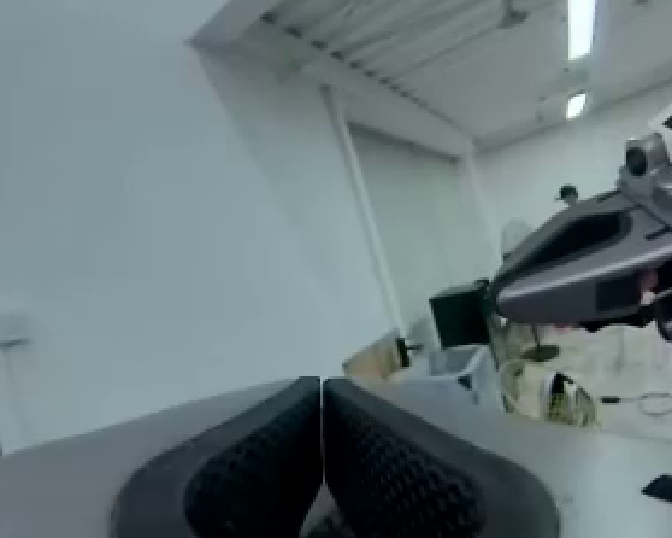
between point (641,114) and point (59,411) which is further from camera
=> Point (641,114).
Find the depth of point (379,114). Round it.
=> About 305 cm.
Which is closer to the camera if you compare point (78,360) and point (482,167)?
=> Point (78,360), by the look of it.
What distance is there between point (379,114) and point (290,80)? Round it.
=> My estimate is 122 cm.
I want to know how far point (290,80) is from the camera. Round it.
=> Approximately 206 cm.
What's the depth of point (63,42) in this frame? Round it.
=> Maybe 93 cm.
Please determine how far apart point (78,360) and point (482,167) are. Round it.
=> Roughly 608 cm in a straight line.
